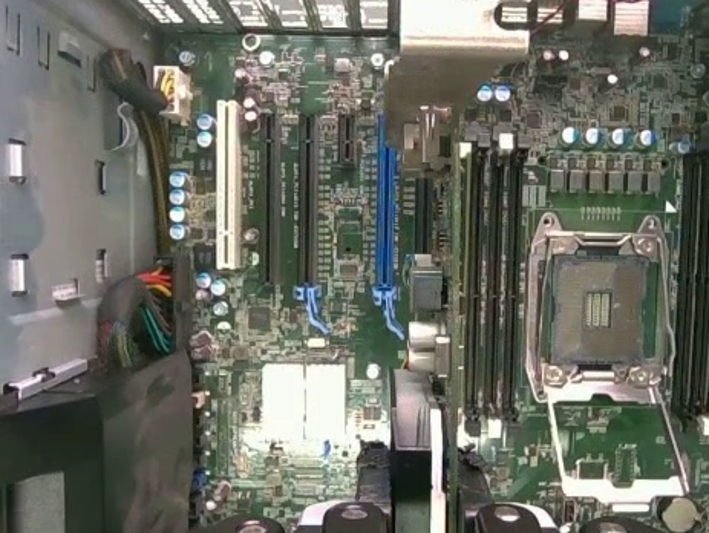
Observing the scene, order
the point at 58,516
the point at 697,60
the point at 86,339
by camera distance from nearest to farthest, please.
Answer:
the point at 58,516, the point at 86,339, the point at 697,60

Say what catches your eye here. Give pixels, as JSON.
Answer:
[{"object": "gpu", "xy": [420, 411]}]

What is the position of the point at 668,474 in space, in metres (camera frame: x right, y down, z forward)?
(0.176, 0.116, 0.323)

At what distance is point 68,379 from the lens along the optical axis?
23.5 centimetres

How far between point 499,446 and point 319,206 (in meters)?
0.16

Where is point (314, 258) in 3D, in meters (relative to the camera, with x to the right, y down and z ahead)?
(-0.021, -0.004, 0.324)

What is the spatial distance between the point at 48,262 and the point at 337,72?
172 millimetres

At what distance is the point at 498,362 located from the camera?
1.054ft

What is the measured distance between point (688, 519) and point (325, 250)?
0.820ft

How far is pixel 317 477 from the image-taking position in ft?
1.09

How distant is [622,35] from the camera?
28.7 centimetres

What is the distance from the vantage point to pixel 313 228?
32.4 cm

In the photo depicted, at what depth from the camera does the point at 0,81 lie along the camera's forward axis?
20.1cm

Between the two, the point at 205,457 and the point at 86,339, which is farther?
the point at 205,457

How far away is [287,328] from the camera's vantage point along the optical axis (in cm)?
32.7

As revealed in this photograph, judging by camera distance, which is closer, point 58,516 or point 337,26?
point 58,516

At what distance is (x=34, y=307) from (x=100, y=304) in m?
0.05

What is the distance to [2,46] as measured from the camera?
0.662ft
